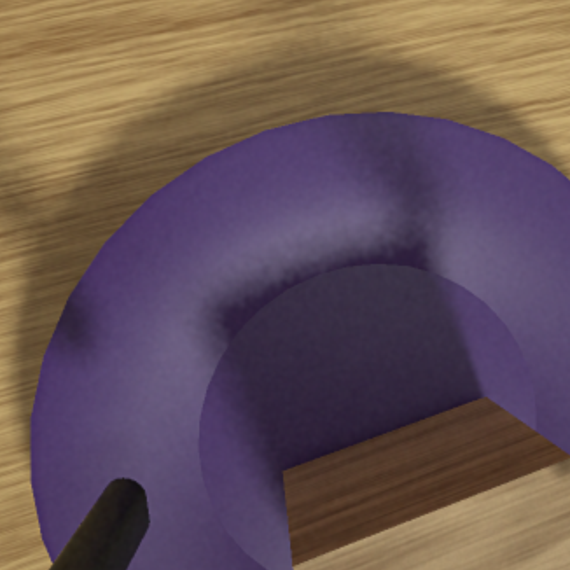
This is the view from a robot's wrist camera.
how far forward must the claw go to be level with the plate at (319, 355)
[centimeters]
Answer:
5.6 cm
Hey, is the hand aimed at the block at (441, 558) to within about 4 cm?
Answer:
yes
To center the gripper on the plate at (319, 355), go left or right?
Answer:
left
